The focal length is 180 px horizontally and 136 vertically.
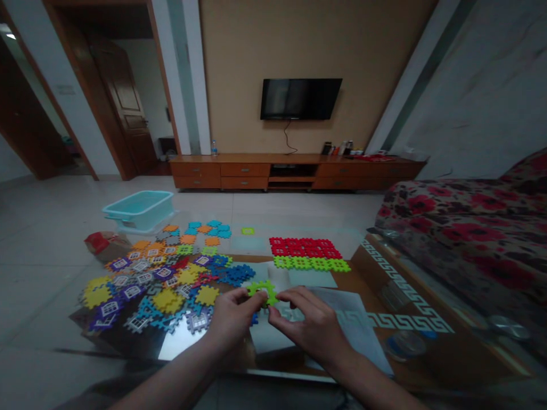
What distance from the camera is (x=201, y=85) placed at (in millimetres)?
1527

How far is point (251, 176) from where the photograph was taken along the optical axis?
1.802 meters

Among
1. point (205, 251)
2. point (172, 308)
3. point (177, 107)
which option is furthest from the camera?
point (177, 107)

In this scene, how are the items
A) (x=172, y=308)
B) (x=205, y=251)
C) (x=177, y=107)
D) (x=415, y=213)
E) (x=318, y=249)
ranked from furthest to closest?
1. (x=177, y=107)
2. (x=415, y=213)
3. (x=318, y=249)
4. (x=205, y=251)
5. (x=172, y=308)

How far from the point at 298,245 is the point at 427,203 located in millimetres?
844

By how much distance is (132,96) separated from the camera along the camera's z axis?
203.8 cm

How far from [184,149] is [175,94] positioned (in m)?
0.664

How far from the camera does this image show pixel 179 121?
5.558ft

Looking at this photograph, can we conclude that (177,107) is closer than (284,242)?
No

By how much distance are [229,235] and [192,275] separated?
0.783 feet

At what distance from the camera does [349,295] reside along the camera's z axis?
0.857m

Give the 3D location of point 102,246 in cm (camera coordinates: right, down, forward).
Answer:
(-96.7, 31.8, 82.3)

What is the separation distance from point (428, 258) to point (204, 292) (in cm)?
117.4

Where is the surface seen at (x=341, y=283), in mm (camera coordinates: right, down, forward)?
(313, 495, 936)

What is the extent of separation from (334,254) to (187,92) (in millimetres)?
2128

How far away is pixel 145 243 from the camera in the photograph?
1.848ft

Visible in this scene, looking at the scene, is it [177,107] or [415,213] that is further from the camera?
[177,107]

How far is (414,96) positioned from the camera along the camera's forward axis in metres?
1.873

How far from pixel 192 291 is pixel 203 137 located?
6.601ft

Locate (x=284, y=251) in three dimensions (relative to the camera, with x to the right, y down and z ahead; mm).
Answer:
(32, 207, 617)

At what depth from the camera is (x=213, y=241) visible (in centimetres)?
61.8

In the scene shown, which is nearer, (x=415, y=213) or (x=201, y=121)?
(x=415, y=213)

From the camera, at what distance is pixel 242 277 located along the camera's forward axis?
1.601ft
